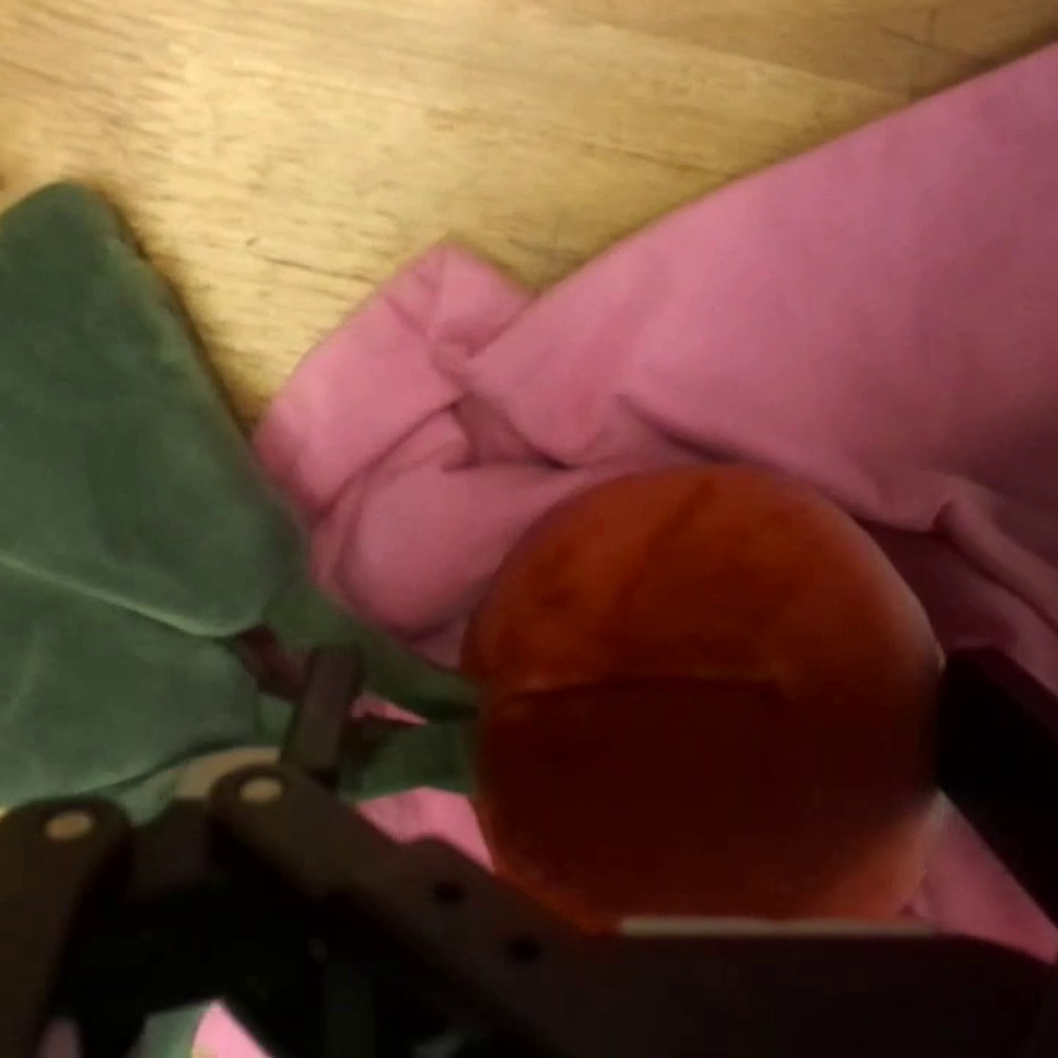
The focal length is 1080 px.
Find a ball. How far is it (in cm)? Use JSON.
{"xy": [711, 619], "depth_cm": 15.2}
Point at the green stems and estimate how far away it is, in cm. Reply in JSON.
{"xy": [403, 663], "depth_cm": 17.4}
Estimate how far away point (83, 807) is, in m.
0.11
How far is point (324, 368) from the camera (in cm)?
18.8
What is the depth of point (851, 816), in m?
0.15
